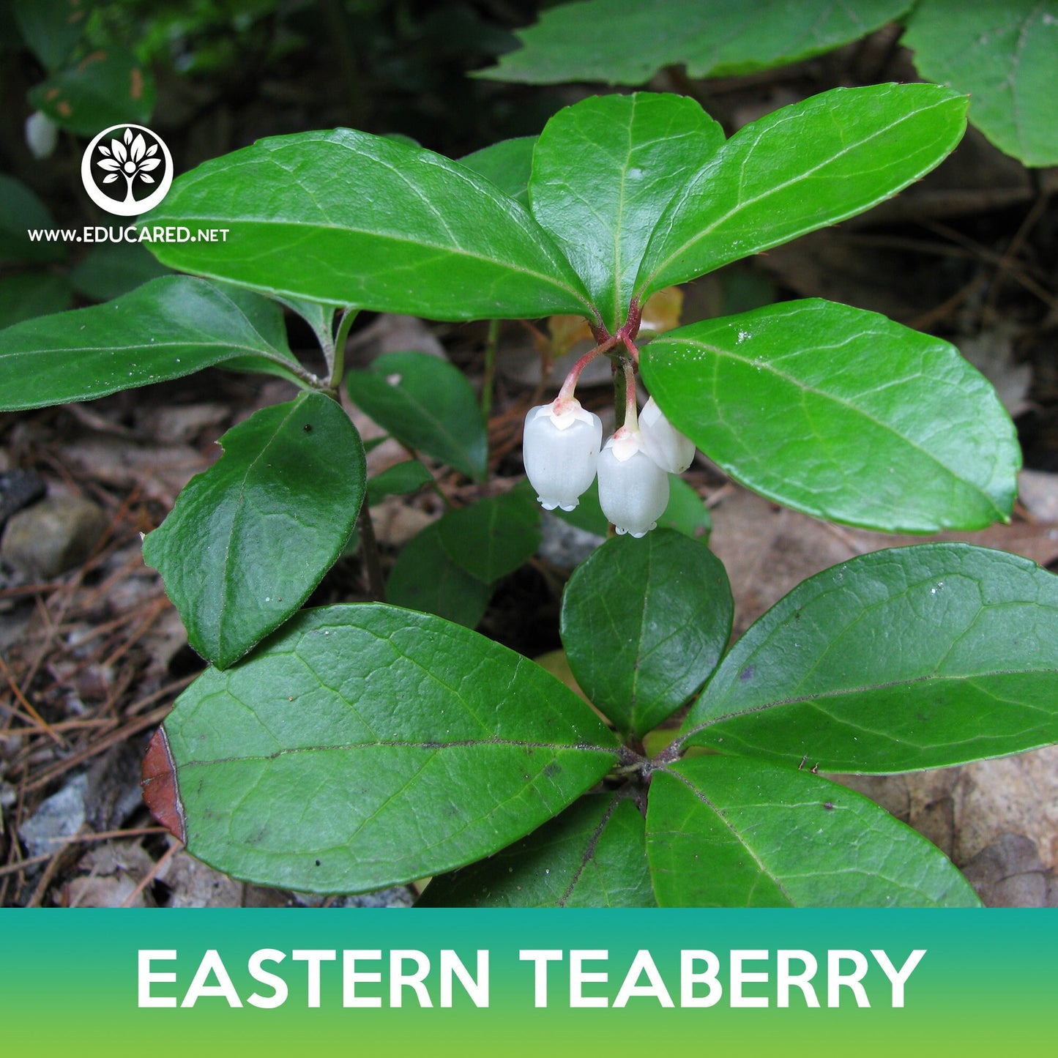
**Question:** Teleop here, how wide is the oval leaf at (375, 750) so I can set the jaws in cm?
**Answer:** 2.2 cm.

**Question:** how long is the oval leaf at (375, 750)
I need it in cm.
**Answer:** 3.4 cm.

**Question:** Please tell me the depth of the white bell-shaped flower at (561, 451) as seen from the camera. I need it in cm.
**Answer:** 11.5 cm.

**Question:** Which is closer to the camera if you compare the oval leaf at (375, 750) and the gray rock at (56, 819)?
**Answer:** The oval leaf.

